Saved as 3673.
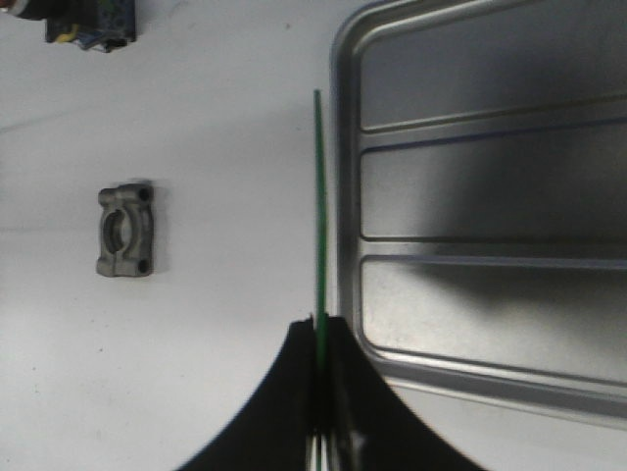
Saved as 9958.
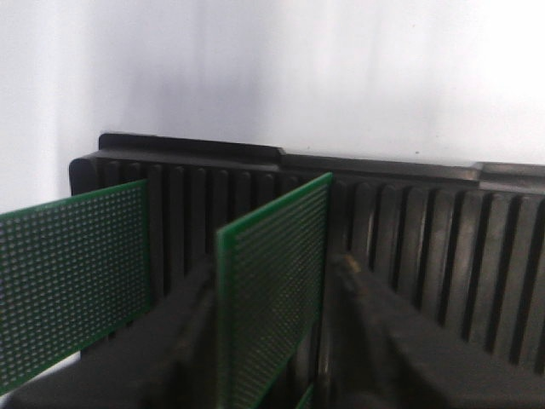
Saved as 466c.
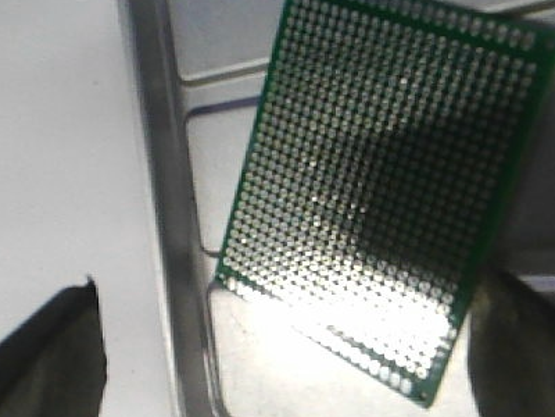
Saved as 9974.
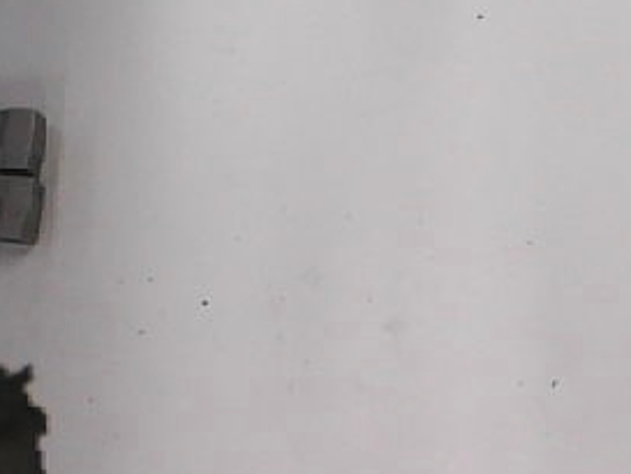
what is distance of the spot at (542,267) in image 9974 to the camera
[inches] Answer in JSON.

{"result_in": 13.1}

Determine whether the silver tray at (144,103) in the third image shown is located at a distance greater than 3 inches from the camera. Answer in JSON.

{"result": true}

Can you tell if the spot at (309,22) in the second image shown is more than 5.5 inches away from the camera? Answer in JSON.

{"result": true}

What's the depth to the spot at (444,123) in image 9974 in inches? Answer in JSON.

{"result_in": 13.5}

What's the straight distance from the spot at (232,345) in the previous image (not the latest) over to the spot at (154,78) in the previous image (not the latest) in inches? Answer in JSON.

{"result_in": 2.8}

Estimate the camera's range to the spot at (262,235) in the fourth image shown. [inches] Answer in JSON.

{"result_in": 13.3}

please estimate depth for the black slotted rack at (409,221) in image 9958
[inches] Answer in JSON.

{"result_in": 6.3}

